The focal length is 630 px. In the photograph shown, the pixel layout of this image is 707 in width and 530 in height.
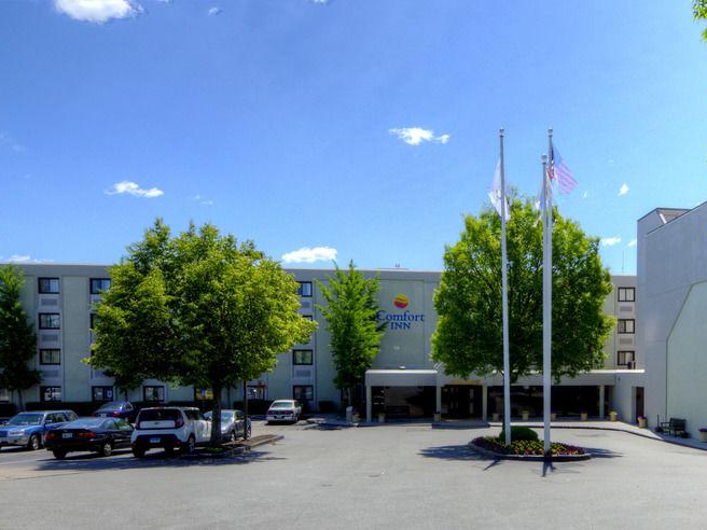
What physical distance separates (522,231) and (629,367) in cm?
2607

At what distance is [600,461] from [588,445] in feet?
22.6

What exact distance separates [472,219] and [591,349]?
23.8 feet

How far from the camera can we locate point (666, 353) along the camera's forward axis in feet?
108

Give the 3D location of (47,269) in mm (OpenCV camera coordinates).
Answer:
(-22369, 363, 48815)

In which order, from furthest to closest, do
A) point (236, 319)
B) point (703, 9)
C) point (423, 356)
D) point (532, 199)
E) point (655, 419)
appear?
point (423, 356) > point (655, 419) > point (532, 199) > point (236, 319) > point (703, 9)

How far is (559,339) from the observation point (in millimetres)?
24217

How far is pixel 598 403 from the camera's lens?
41767 mm

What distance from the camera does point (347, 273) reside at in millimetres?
47138

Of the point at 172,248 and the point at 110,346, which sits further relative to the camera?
the point at 172,248

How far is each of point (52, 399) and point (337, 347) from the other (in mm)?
21773

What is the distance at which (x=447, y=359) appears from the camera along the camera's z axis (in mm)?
26184

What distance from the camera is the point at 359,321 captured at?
4377cm

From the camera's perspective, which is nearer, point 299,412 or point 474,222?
point 474,222

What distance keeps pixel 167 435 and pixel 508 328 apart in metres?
12.2

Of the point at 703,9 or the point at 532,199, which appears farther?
the point at 532,199

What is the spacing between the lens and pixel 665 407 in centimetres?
3257

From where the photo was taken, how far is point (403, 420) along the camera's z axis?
41927 mm

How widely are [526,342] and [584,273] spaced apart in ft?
12.0

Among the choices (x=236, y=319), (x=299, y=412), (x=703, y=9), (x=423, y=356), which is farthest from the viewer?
(x=423, y=356)

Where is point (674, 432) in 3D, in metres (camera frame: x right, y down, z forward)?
(16.12, 8.44, 30.45)

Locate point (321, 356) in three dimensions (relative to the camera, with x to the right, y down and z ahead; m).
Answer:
(-2.35, 6.96, 48.61)

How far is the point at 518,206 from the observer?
26.1m
